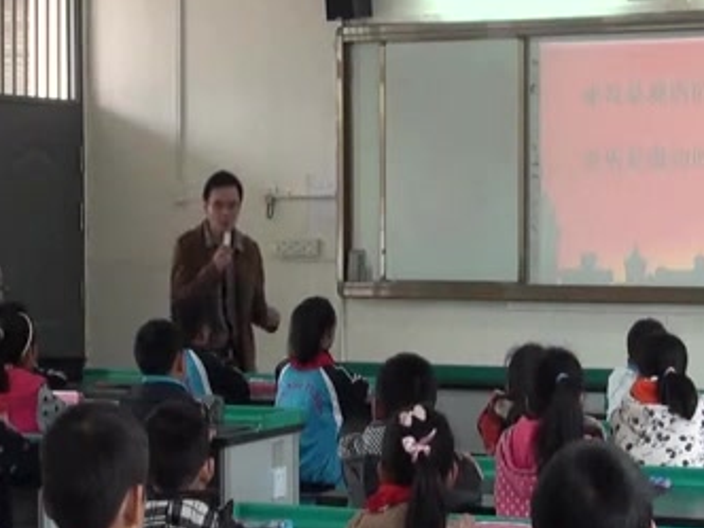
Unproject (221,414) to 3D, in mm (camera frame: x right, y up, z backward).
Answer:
(-405, -469, -5516)

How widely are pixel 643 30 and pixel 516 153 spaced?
35.7 inches

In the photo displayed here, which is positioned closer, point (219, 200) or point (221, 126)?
point (219, 200)

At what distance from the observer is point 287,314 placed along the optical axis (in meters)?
9.59

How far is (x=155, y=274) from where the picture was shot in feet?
32.6

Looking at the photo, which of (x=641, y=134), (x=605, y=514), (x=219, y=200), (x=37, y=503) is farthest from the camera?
(x=641, y=134)

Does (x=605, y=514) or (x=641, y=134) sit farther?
(x=641, y=134)

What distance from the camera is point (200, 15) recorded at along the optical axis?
9.80 meters

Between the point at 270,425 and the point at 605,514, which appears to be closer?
the point at 605,514

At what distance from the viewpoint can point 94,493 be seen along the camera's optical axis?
247 centimetres

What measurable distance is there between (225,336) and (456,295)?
2.12 metres

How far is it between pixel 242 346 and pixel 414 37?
7.67 ft

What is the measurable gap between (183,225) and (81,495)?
7.47 meters

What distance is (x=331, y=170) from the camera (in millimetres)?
9417

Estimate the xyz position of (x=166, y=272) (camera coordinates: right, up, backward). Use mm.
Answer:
(-1031, -48, -9906)

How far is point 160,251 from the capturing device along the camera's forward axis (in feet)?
32.6

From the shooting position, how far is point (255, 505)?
4094 mm

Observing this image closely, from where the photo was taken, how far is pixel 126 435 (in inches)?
99.1

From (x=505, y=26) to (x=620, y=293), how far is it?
1471 mm

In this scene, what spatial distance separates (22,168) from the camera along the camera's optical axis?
31.8ft

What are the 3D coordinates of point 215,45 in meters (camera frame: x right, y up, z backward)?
(-0.75, 1.20, -9.75)

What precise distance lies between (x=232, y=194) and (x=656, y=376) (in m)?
2.74

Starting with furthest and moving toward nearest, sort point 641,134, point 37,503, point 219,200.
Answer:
point 641,134 → point 219,200 → point 37,503
